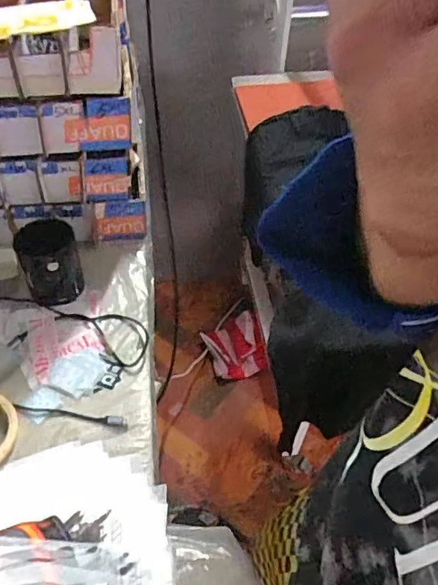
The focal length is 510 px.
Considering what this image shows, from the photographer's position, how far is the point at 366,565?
0.343 metres

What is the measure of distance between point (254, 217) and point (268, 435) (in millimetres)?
818

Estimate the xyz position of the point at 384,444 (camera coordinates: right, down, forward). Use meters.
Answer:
(0.106, 0.098, 0.338)

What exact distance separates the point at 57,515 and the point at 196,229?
1.233 meters

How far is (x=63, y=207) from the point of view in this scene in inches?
29.82

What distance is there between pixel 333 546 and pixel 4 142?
59.7 cm

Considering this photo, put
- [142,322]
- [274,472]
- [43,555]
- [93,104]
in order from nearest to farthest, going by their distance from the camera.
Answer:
[43,555] < [93,104] < [142,322] < [274,472]

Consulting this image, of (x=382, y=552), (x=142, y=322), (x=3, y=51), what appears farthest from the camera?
(x=142, y=322)

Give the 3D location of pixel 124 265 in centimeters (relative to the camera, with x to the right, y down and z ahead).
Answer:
(-14.5, -4.1, 77.0)

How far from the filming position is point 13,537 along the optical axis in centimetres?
50.4

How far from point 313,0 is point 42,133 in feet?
1.996

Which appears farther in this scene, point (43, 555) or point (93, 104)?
point (93, 104)

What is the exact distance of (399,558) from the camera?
12.21 inches

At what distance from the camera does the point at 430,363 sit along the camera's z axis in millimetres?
301

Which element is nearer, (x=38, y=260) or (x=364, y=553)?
(x=364, y=553)

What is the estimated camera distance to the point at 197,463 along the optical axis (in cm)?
135.2

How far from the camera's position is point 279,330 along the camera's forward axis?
1.954 ft

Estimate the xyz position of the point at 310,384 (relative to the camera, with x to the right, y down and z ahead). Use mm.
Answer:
(107, 109, 615)

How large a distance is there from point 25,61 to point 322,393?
0.528 meters

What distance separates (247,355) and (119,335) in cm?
91.5

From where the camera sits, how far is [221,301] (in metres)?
1.736

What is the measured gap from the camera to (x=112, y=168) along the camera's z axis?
71.2 cm
